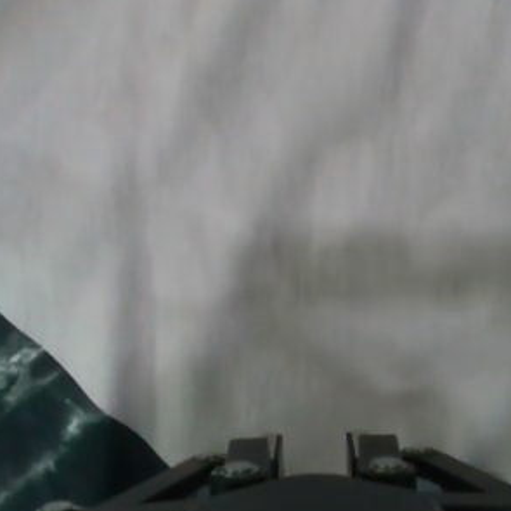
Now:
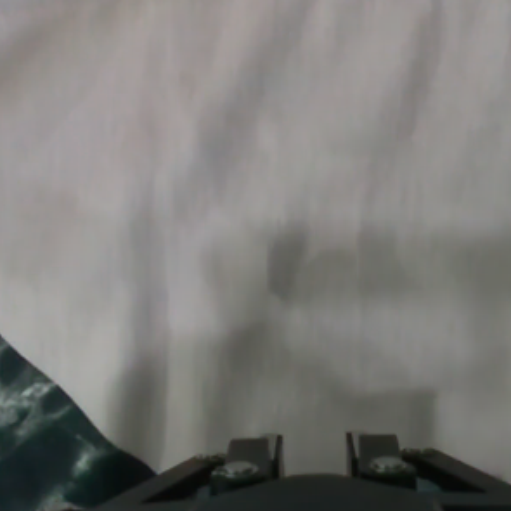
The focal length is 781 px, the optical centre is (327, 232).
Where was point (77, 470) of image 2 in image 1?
[67, 434]
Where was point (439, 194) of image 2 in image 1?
[424, 158]
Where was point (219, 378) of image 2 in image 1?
[205, 344]
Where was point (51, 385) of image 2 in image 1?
[39, 351]
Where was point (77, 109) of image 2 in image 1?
[59, 73]
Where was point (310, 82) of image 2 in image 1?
[293, 44]
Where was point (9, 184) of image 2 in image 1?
out of view
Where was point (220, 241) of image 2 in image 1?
[205, 206]
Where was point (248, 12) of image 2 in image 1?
out of view
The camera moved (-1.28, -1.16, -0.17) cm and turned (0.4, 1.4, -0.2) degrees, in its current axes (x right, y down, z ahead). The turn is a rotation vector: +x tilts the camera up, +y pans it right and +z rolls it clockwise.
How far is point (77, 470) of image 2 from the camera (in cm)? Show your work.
Same point in image 1: (67, 434)
Lens distortion: small
Without the rotation = (67, 434) rotated by (-0.4, -1.4, 0.2) degrees = (44, 441)
Shift in x = 44 - 77 = -33 px
Pixels from centre = 44 - 327 = -283 px
Depth = (focal length × move right - pixels from centre × move ahead) / shift = (781 × (-1.28) - (-283) × (-0.17)) / (-33) = (-999.68 - 48.11) / (-33) = -1047.79 / (-33) = 31.8 cm
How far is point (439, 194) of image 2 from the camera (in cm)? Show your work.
Same point in image 1: (424, 158)
Lens distortion: small
Without the rotation = (424, 158) rotated by (-0.4, -1.4, 0.2) degrees = (405, 164)
Shift in x = 405 - 439 = -34 px
Pixels from centre = 405 - 327 = 78 px
Depth = (focal length × move right - pixels from centre × move ahead) / shift = (781 × (-1.28) - 78 × (-0.17)) / (-34) = (-999.68 - (-13.26)) / (-34) = -986.42 / (-34) = 29.0 cm
